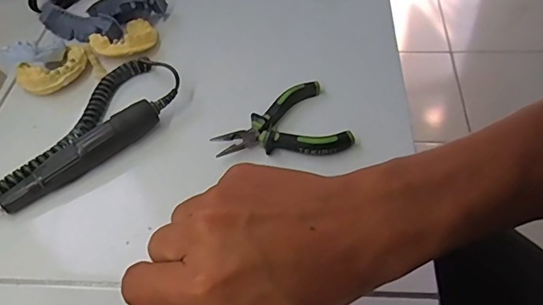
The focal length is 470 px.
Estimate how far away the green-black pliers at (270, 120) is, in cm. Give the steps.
Opposite edges: (216, 157), (321, 89)
Actual size parallel to the image plane ~ 11.4 cm
Size in the image = sqrt((321 - 216)**2 + (157 - 89)**2) = 125 px
Distance from the camera = focal length * actual size / size in the image = 470 * 11.4 / 125 = 42.9 cm
